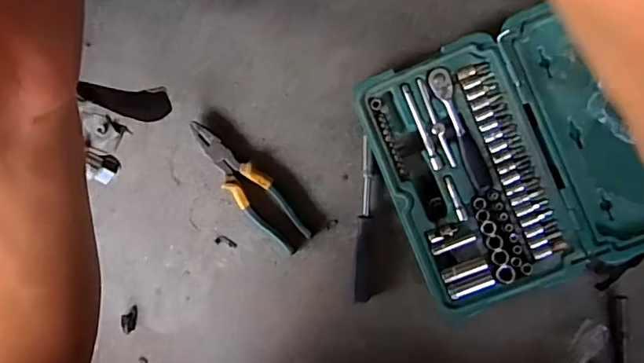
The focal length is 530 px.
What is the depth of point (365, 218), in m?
0.611
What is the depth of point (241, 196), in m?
0.623
